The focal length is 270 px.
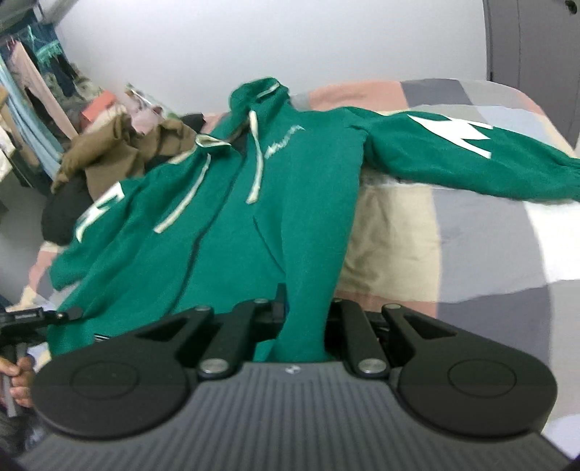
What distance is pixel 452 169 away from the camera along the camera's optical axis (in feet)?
1.165

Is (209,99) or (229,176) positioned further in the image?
(209,99)

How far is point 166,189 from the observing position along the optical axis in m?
0.542

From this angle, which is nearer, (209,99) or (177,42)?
(177,42)

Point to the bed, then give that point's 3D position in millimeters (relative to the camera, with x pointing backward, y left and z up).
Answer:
[453, 225], at (-318, -218, 3)

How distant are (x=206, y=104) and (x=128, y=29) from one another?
0.886m

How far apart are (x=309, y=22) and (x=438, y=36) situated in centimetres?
77.2

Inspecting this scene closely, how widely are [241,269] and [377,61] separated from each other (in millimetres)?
1554

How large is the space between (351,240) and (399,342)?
295mm

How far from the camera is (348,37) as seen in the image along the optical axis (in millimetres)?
1260

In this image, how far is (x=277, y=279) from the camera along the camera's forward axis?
1.140ft

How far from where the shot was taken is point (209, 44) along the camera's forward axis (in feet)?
4.507

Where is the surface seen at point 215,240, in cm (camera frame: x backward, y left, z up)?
(-43.4, 12.8, -2.2)

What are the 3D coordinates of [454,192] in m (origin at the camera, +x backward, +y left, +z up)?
(-0.347, -0.242, 0.053)

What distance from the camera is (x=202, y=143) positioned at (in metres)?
0.590

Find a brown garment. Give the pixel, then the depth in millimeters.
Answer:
[120, 152], 634 millimeters

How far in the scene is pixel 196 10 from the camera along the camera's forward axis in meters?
1.174

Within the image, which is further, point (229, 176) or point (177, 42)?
point (177, 42)

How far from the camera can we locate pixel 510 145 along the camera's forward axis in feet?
1.129
